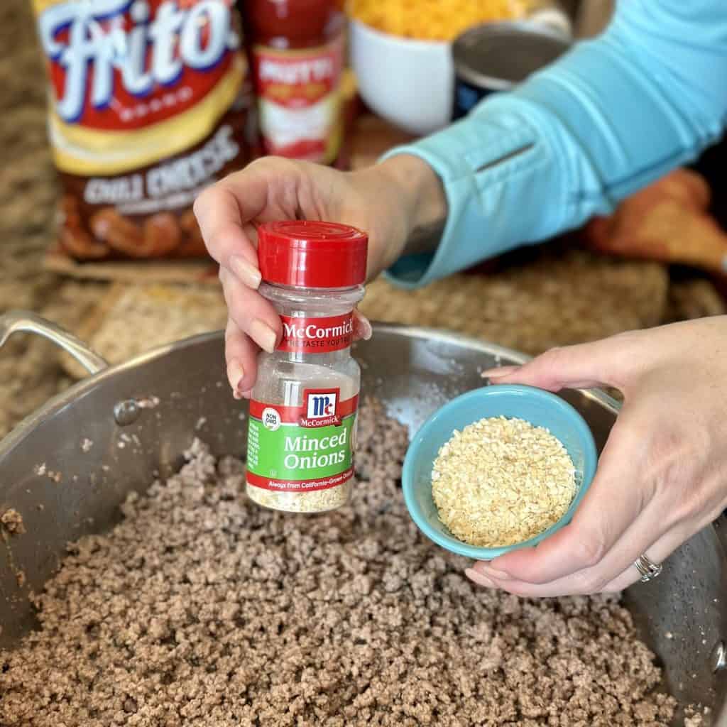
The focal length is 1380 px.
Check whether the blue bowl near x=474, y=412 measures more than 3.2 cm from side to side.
yes
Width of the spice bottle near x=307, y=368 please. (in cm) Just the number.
4
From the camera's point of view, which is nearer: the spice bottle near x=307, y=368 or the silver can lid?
spice bottle
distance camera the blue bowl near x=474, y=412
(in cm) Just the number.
56
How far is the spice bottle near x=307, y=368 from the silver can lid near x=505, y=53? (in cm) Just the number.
32
